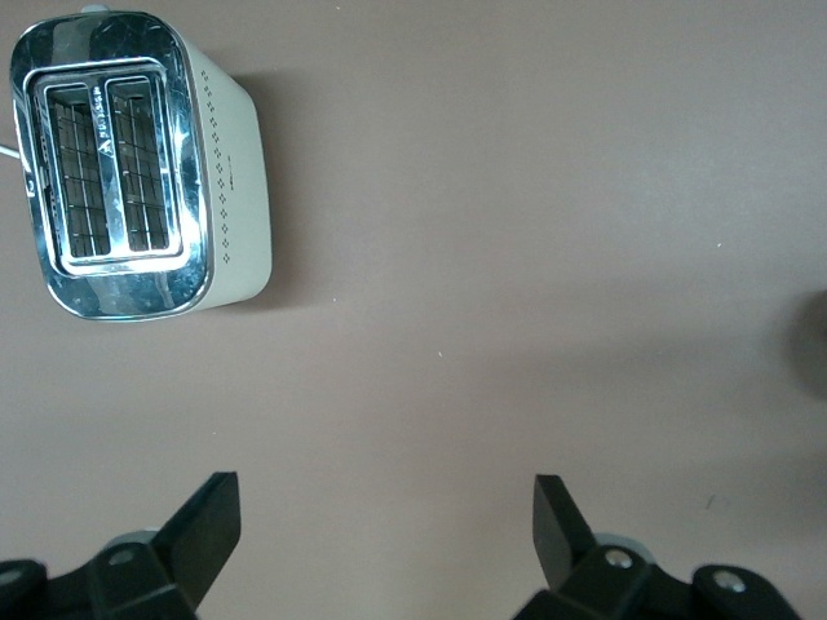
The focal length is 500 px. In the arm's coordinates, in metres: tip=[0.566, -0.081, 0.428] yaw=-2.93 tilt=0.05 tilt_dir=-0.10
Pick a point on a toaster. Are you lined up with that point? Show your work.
Toaster: pixel (138, 136)
Where the gripper would land: (427, 341)
Offset right in the picture ≈ -0.245 m
Offset up in the picture ≈ 0.204 m
Picture right, in the arm's axes = (cos(yaw), sin(yaw)) = (cos(-2.93), sin(-2.93)) = (-0.978, -0.210)
Picture up, in the arm's axes = (-sin(yaw), cos(yaw)) = (0.210, -0.978)
Move = offset right × picture right + offset up × picture up = -0.245 × (-0.978, -0.210) + 0.204 × (0.210, -0.978) = (0.282, -0.148) m
New position = tip + move = (0.566, -0.081) + (0.282, -0.148) = (0.848, -0.229) m
Distance to move = √(0.282² + (-0.148)²) = 0.318 m
Lined up (within 0.02 m)? 0.318 ≥ 0.02, so no
